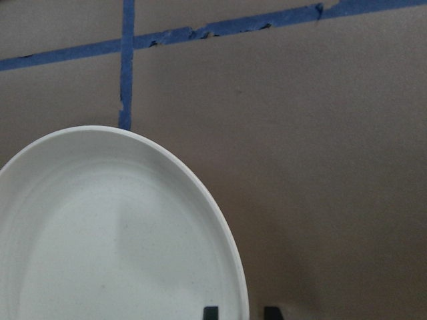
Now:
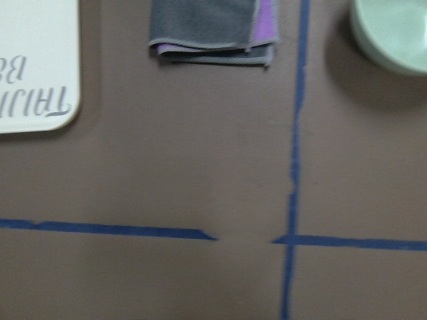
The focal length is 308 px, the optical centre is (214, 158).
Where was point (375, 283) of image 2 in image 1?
out of view
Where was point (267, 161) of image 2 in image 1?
out of view
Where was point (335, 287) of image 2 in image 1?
out of view
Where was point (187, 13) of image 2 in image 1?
out of view
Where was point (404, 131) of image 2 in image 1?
out of view
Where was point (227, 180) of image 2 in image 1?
out of view
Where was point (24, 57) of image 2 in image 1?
out of view
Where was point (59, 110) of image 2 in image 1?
out of view
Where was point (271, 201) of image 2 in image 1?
out of view
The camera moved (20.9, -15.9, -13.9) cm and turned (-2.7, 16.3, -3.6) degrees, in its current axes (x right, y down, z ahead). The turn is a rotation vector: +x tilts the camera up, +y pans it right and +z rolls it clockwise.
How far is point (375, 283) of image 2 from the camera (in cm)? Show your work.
Match in image 1: out of view, so can't triangulate
Depth by eye ≈ 31.0 cm
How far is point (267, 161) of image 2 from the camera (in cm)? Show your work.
Match in image 1: out of view, so can't triangulate
Depth by eye ≈ 31.9 cm
